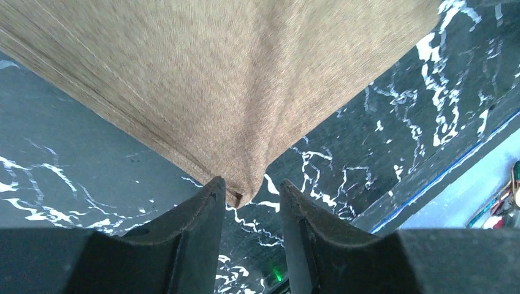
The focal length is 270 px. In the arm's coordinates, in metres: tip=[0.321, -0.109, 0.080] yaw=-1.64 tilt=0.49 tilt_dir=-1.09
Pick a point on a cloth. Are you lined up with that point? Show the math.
Cloth: at (213, 76)
Spot straight below the gripper: (214, 126)
Gap right in the picture ≈ 0.002 m
Gap up in the picture ≈ 0.037 m
Picture right, in the arm's axes = (cos(yaw), sin(yaw)) = (cos(-1.64), sin(-1.64)) = (-0.069, -0.998)
Picture up, in the arm's axes = (-sin(yaw), cos(yaw)) = (0.998, -0.069)
Move = gap right * picture right + gap up * picture up = 0.002 * (-0.069, -0.998) + 0.037 * (0.998, -0.069) = (0.037, -0.005) m
Goal = tip + move = (0.321, -0.109) + (0.037, -0.005) = (0.358, -0.114) m
Length of the move = sqrt(0.037^2 + (-0.005)^2) = 0.037 m
Lined up (within 0.02 m)? 0.037 >= 0.02, so no
